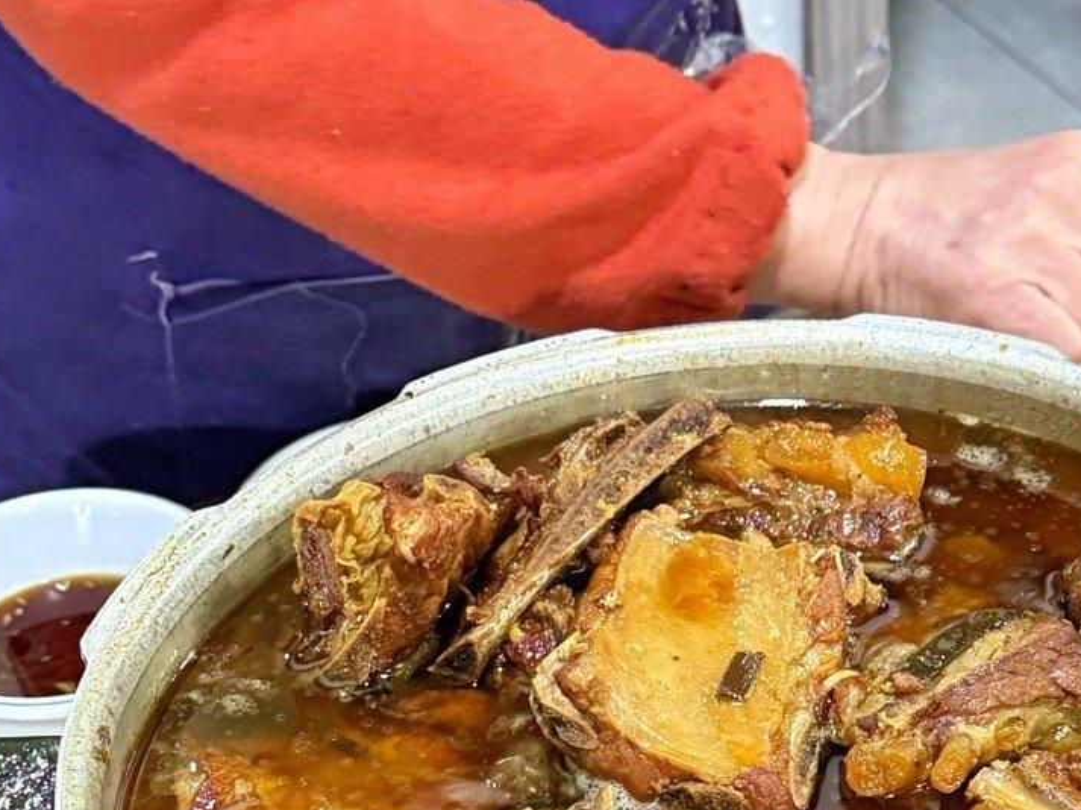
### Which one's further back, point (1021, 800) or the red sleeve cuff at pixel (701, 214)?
the red sleeve cuff at pixel (701, 214)

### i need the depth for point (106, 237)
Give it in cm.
105.6 cm

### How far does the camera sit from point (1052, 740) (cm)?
78.3 cm

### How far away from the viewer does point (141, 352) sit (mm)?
1101 mm

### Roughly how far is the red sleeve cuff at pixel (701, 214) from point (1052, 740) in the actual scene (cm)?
24.7 cm

